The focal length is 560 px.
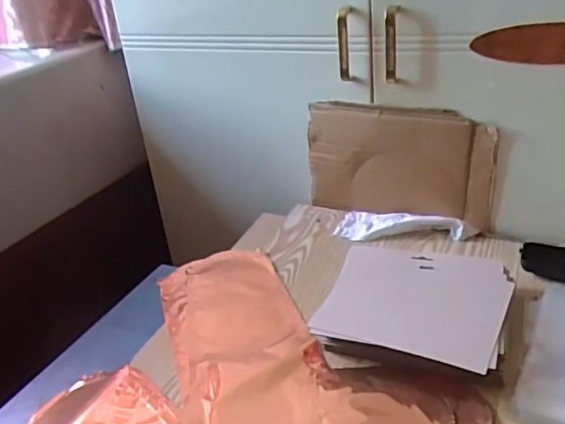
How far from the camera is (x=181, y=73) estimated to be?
1.097m

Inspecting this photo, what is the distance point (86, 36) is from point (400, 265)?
2.977 ft

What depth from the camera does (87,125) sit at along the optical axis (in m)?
1.178

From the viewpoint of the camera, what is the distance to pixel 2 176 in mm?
998

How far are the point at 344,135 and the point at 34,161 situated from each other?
60.3 cm

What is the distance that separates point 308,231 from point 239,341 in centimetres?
25.4

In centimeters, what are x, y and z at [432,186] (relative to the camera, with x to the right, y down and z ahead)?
(22.4, -3.7, 83.8)

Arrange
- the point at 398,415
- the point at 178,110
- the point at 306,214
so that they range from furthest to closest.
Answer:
the point at 178,110, the point at 306,214, the point at 398,415

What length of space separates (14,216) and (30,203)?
4.2cm

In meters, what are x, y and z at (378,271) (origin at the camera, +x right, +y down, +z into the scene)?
(0.121, 0.075, 0.707)

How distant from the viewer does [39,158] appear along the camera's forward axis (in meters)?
1.079

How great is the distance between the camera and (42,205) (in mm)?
1111

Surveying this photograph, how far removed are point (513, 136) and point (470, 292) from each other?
238mm

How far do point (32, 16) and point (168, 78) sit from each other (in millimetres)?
339

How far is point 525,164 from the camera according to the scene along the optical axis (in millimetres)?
774

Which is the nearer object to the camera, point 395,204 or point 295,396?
point 295,396

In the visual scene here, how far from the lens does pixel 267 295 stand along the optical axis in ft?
2.452

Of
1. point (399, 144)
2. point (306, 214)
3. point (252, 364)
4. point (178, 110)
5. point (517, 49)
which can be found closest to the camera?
point (252, 364)

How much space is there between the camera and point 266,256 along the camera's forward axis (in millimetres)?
830

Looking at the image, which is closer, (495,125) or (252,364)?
(252,364)

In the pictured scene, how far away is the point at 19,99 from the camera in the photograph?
1.006 metres

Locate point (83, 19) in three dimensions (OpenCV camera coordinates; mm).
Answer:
(-444, -432, 1255)
